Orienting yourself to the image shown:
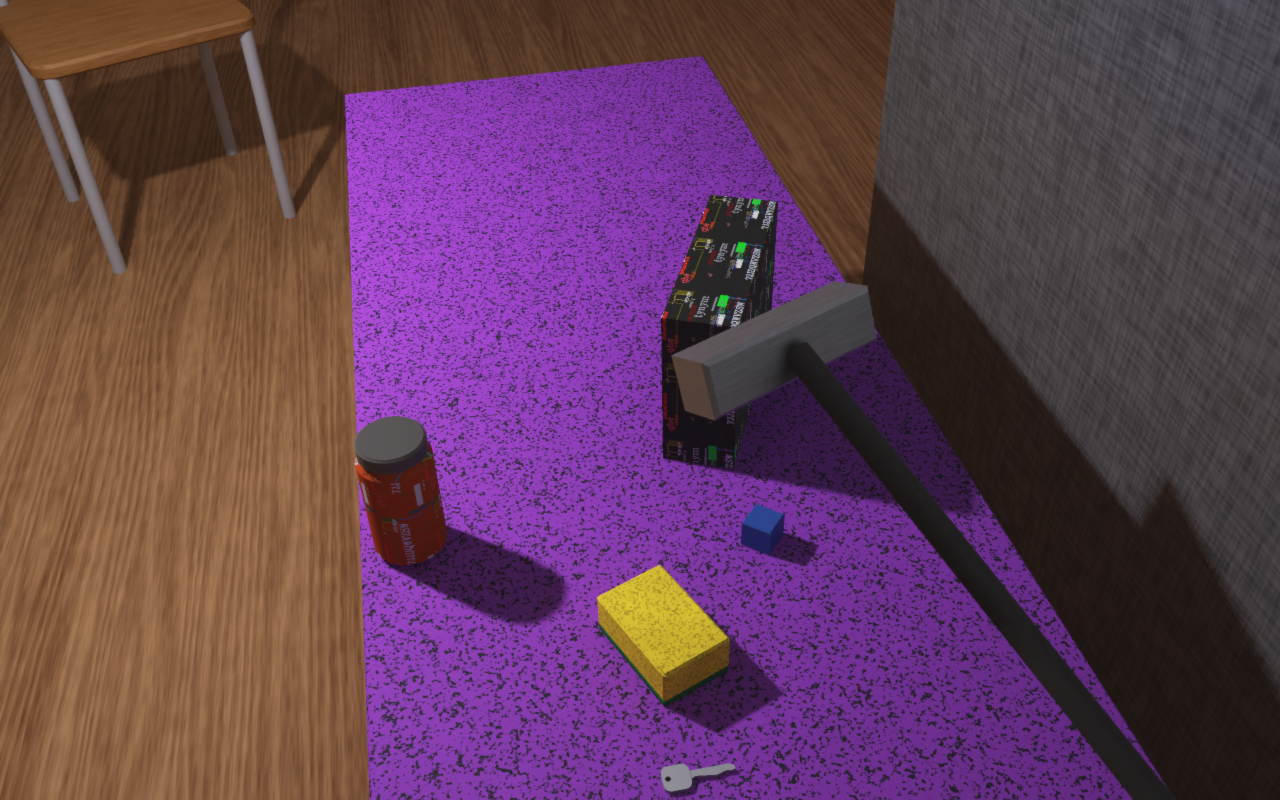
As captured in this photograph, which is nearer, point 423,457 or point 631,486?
point 423,457

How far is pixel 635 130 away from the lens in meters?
1.56

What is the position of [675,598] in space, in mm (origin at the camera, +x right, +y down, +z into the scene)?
(27, 149, 875)

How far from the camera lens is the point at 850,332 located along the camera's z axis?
49.5cm

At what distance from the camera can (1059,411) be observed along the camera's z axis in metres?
1.47

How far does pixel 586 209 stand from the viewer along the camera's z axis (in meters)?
1.40

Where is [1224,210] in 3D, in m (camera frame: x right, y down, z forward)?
(0.552, -0.179, 1.102)

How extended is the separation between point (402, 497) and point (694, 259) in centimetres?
32.7

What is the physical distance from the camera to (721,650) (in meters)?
0.85

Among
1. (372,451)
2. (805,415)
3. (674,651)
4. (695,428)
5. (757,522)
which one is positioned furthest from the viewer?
(805,415)

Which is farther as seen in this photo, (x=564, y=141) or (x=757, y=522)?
(x=564, y=141)

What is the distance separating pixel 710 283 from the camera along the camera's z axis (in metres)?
0.99

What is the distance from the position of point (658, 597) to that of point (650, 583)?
0.01 meters

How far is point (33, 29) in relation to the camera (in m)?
2.32

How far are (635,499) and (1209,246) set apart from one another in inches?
24.23

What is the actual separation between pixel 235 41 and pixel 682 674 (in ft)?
10.31

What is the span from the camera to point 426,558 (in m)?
0.95
